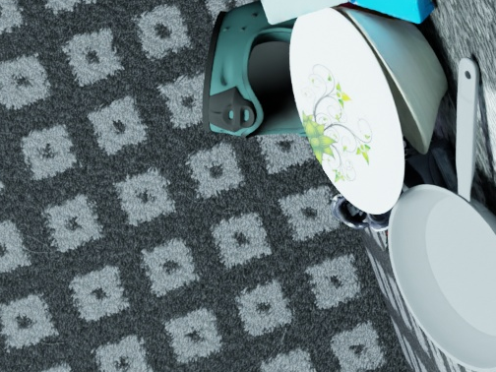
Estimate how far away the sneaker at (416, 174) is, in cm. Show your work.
Edge pixels: (333, 214), (453, 145)
Physical size parallel to the image plane ≈ 16.6 cm
Size in pixels = √((453 - 333)² + (214 - 145)²) = 138 px
Focal length ≈ 900 px
Distance = focal length × physical size / size in pixels = 900 × 16.6 / 138 = 108.3 cm
